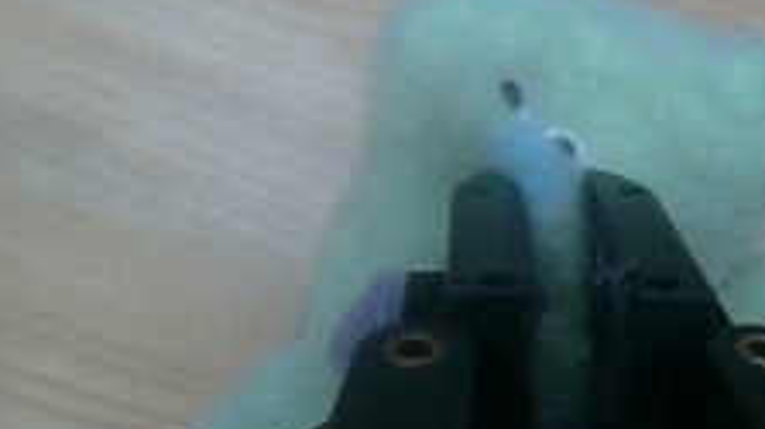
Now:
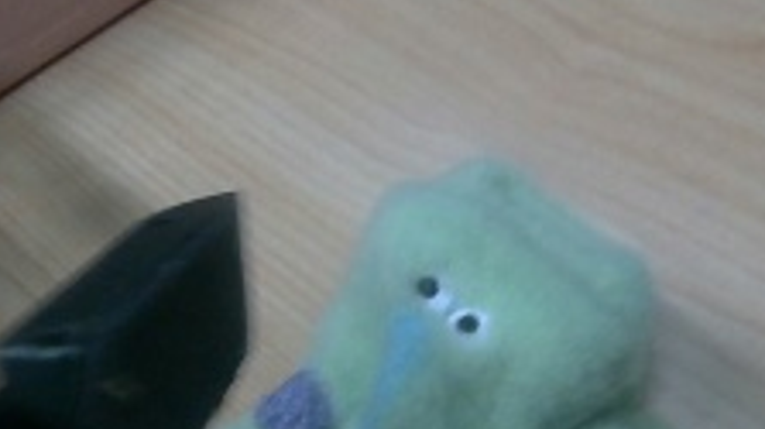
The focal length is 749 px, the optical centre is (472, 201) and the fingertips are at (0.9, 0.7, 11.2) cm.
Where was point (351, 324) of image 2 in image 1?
[418, 186]
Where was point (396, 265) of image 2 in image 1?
[468, 70]
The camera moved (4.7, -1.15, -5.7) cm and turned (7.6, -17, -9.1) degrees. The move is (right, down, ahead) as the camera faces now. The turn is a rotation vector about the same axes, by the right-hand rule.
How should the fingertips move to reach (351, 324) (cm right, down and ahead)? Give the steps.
Same point in image 1: (418, 186)
Lens distortion: small
With the camera's turn undone = (418, 186) rotated by (-7.6, 17, 9.1) degrees = (638, 296)
Disparity in x = 638 - 351 = 287 px
Pixels from centre = 638 - 472 = 166 px
Depth = (focal length * move right - pixels from centre * move ahead) / disparity = (749 * 4.7 - 166 * (-5.7)) / 287 = (3520.3 - (-946.2)) / 287 = 4466.5 / 287 = 15.6 cm
Right of the camera = (x - centre x) * depth / focal length = (351 - 472) * 15.6 / 749 = -2.5 cm
Down from the camera = (y - centre y) * depth / focal length = (324 - 201) * 15.6 / 749 = 2.6 cm
Offset = (right, down, depth) - fingertips = (-2.5, 2.6, 15.6) - (0.9, 0.7, 11.2) = (-3.4, 1.9, 4.4) cm
Between the fingers? no
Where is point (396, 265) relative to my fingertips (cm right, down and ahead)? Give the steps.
Same point in image 1: (468, 70)
Lens distortion: small
With the camera's turn undone = (468, 70) rotated by (-7.6, 17, 9.1) degrees = (708, 186)
Disparity in x = 708 - 396 = 312 px
Pixels from centre = 708 - 472 = 236 px
Depth = (focal length * move right - pixels from centre * move ahead) / disparity = (749 * 4.7 - 236 * (-5.7)) / 312 = (3520.3 - (-1345.2)) / 312 = 4865.5 / 312 = 15.6 cm
Right of the camera = (x - centre x) * depth / focal length = (396 - 472) * 15.6 / 749 = -1.6 cm
Down from the camera = (y - centre y) * depth / focal length = (265 - 201) * 15.6 / 749 = 1.3 cm
Offset = (right, down, depth) - fingertips = (-1.6, 1.3, 15.6) - (0.9, 0.7, 11.2) = (-2.5, 0.6, 4.4) cm
Between the fingers? no
